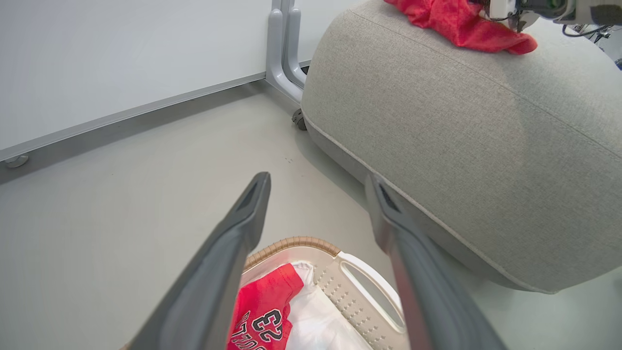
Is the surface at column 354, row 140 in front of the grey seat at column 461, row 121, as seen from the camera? No
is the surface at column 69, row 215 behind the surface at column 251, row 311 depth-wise Yes
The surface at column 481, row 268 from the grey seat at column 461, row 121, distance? Roughly 26.9 centimetres
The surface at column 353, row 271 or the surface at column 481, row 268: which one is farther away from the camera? The surface at column 481, row 268
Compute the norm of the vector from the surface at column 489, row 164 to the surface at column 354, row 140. Roughly 20.8 centimetres
